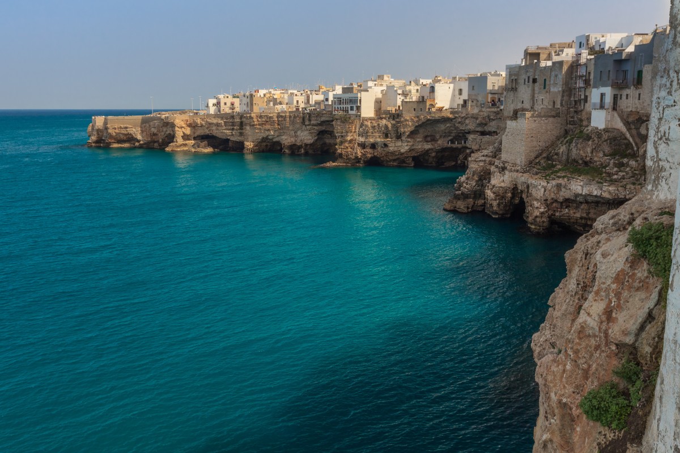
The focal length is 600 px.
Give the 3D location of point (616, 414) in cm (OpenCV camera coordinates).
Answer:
(572, 390, 1238)

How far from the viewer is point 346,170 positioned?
79312mm

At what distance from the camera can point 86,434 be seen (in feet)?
63.2

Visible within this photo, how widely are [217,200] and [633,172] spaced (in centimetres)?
3840

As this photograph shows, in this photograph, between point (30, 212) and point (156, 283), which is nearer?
point (156, 283)

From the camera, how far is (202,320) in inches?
1106

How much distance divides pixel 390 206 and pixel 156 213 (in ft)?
69.2

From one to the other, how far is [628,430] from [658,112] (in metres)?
9.12

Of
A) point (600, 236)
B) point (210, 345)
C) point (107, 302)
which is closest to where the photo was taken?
point (600, 236)

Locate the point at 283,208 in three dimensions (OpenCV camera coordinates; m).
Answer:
(-5.30, -1.71, 55.62)

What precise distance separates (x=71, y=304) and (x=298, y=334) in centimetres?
1253

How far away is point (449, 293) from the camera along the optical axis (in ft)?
102

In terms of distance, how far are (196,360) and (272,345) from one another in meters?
3.24

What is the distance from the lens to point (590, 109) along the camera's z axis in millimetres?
43719

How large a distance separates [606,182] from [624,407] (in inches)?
1081

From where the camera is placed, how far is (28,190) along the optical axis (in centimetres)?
6631

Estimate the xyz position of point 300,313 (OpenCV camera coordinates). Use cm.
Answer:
(-190, 423, 2889)

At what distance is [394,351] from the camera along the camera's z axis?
80.3 feet

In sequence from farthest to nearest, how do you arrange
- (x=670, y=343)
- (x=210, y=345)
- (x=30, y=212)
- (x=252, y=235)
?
(x=30, y=212)
(x=252, y=235)
(x=210, y=345)
(x=670, y=343)

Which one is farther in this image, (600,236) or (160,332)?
(160,332)

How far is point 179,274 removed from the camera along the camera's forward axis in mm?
35219

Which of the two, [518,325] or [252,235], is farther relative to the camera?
[252,235]

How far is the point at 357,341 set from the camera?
84.0 feet
